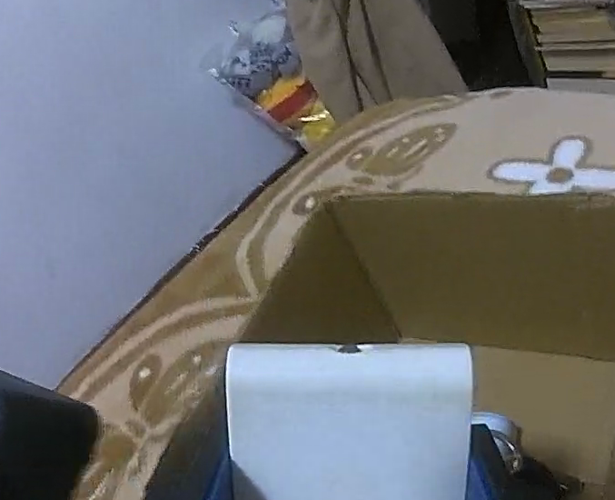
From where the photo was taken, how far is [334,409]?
0.102 metres

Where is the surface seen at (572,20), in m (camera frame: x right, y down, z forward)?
(0.495, -0.449, 0.923)

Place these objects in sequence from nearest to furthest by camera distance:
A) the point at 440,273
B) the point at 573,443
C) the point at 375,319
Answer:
the point at 573,443
the point at 440,273
the point at 375,319

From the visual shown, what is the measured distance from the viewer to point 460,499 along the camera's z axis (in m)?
0.096

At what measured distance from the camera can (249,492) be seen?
100mm

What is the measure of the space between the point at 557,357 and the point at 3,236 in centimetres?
112.6

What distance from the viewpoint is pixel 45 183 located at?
110.7 centimetres

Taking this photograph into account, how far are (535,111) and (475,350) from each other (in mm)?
271

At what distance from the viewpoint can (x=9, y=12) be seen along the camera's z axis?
98.8 cm

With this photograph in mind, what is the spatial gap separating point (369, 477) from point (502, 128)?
420mm

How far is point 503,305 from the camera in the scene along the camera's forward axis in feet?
0.849

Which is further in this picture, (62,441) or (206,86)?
(206,86)

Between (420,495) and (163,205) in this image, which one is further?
(163,205)

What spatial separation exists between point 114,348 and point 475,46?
1022mm

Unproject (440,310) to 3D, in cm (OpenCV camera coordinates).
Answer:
(6.9, 3.1, 28.5)

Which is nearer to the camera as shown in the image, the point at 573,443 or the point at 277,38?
the point at 573,443

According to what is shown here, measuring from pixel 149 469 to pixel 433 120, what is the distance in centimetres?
40.9

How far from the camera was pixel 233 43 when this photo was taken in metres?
1.226

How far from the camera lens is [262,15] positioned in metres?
1.284

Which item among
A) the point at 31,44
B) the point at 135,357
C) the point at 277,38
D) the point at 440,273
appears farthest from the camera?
the point at 277,38

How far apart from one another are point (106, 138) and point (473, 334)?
1.066m

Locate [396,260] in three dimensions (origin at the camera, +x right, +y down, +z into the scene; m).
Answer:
(0.043, 0.005, 0.271)

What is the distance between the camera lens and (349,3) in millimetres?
1067
